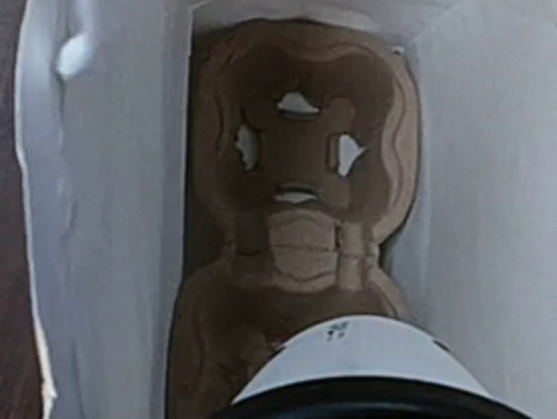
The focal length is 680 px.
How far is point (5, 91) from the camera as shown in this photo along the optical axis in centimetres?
31.5

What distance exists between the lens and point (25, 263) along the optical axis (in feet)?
1.05

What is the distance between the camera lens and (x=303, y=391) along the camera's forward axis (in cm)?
8.7

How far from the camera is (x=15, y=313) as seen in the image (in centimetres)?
31.8
